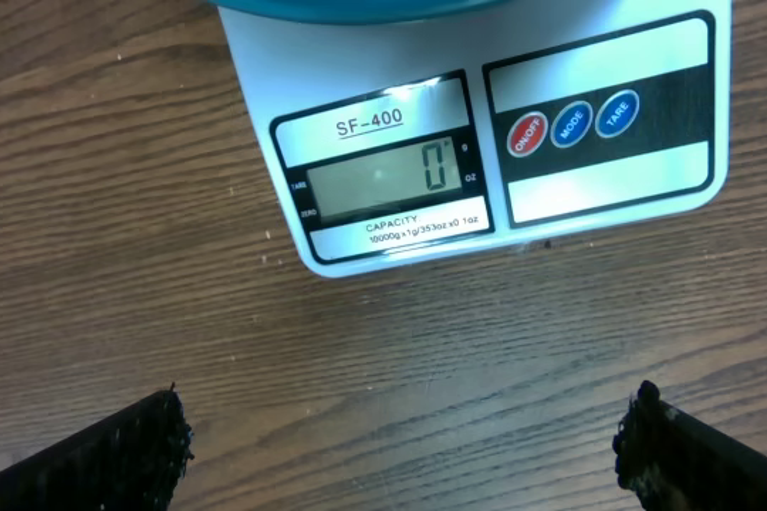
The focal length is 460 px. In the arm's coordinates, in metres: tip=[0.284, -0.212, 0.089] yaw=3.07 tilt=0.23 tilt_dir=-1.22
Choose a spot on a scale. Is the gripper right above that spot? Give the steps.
Scale: at (497, 156)
Going straight down, the gripper lands at: (435, 280)
Gap right in the picture: about 0.020 m
Gap up in the picture: about 0.051 m
Picture right, in the arm's axes = (cos(yaw), sin(yaw)) = (cos(3.07), sin(3.07)) = (-0.997, 0.072)
Picture up, in the arm's axes = (-sin(yaw), cos(yaw)) = (-0.072, -0.997)
Move = gap right * picture right + gap up * picture up = 0.020 * (-0.997, 0.072) + 0.051 * (-0.072, -0.997) = (-0.024, -0.049) m
Goal = tip + move = (0.284, -0.212) + (-0.024, -0.049) = (0.260, -0.261) m
Length of the move = sqrt((-0.024)^2 + (-0.049)^2) = 0.055 m
Lined up (within 0.02 m)? 0.055 >= 0.02, so no
